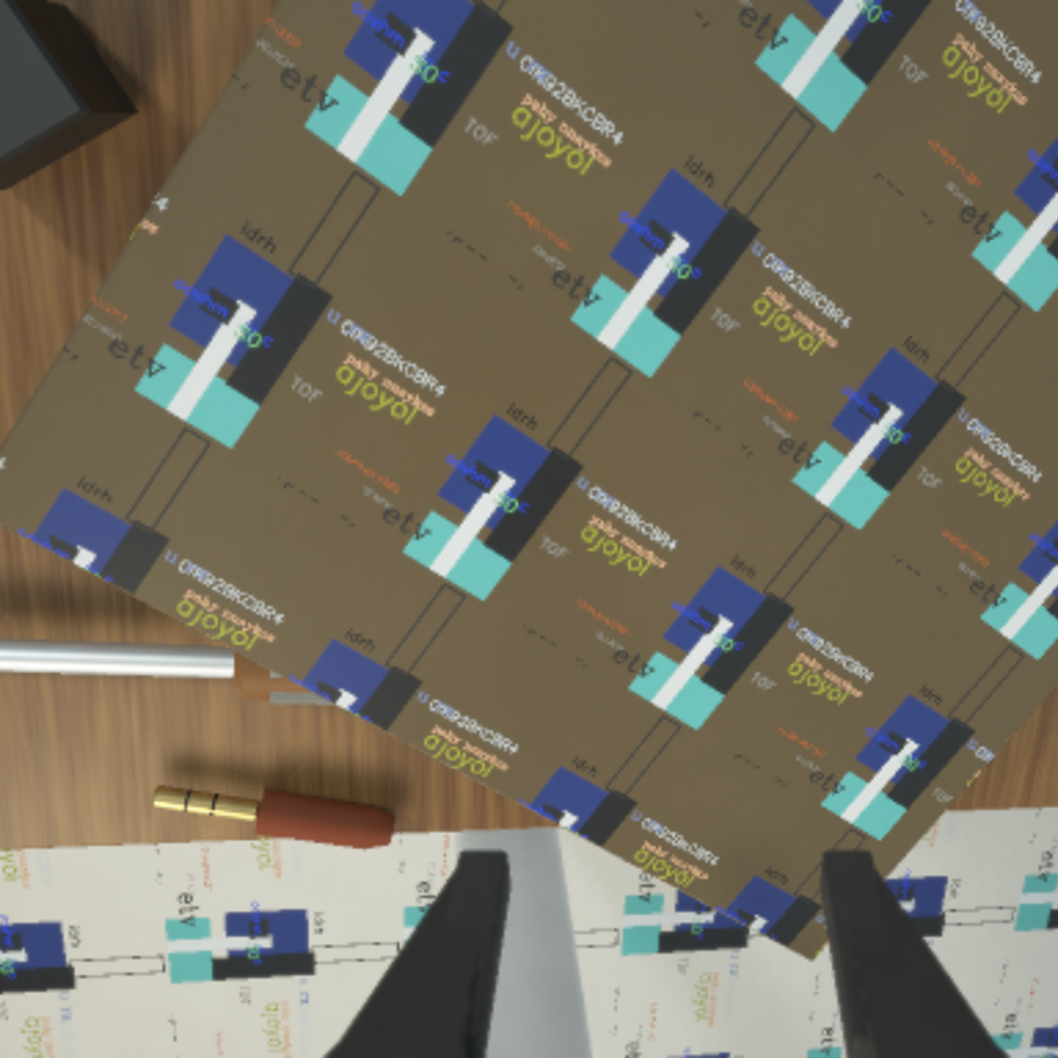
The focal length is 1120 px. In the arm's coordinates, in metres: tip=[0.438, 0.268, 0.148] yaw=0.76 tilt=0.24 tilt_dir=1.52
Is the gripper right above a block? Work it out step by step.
Block: pixel (20, 95)
Spot straight below the gripper: (583, 583)
Gap right in the image ~ -0.109 m
Gap up in the image ~ 0.104 m
Image right, in the arm's axes = (cos(yaw), sin(yaw)) = (cos(0.76), sin(0.76)) = (0.725, 0.689)
Image up, in the arm's axes = (-sin(yaw), cos(yaw)) = (-0.689, 0.725)
Move = gap right * image right + gap up * image up = -0.109 * (0.725, 0.689) + 0.104 * (-0.689, 0.725) = (-0.151, 0.000) m
Target = tip + move = (0.438, 0.268) + (-0.151, 0.000) = (0.287, 0.268) m
Distance to move = sqrt((-0.151)**2 + 0.000**2) = 0.151 m
Lined up (within 0.02 m)? 0.151 >= 0.02, so no
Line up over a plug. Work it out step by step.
Plug: pixel (290, 816)
Spot straight below the gripper: (583, 583)
Gap right in the image ~ -0.082 m
Gap up in the image ~ -0.094 m
Image right, in the arm's axes = (cos(yaw), sin(yaw)) = (cos(0.76), sin(0.76)) = (0.725, 0.689)
Image up, in the arm's axes = (-sin(yaw), cos(yaw)) = (-0.689, 0.725)
Move = gap right * image right + gap up * image up = -0.082 * (0.725, 0.689) + (-0.094) * (-0.689, 0.725) = (0.005, -0.125) m
Target = tip + move = (0.438, 0.268) + (0.005, -0.125) = (0.443, 0.143) m
Distance to move = sqrt(0.005**2 + (-0.125)**2) = 0.125 m
Lined up already (within 0.02 m)? 0.125 >= 0.02, so no
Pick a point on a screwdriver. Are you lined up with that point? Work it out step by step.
Screwdriver: pixel (125, 662)
Spot straight below the gripper: (583, 583)
Gap right in the image ~ -0.119 m
Gap up in the image ~ -0.038 m
Image right, in the arm's axes = (cos(yaw), sin(yaw)) = (cos(0.76), sin(0.76)) = (0.725, 0.689)
Image up, in the arm's axes = (-sin(yaw), cos(yaw)) = (-0.689, 0.725)
Move = gap right * image right + gap up * image up = -0.119 * (0.725, 0.689) + (-0.038) * (-0.689, 0.725) = (-0.060, -0.110) m
Target = tip + move = (0.438, 0.268) + (-0.060, -0.110) = (0.378, 0.158) m
Distance to move = sqrt((-0.060)**2 + (-0.110)**2) = 0.125 m
Lined up (within 0.02 m)? 0.125 >= 0.02, so no
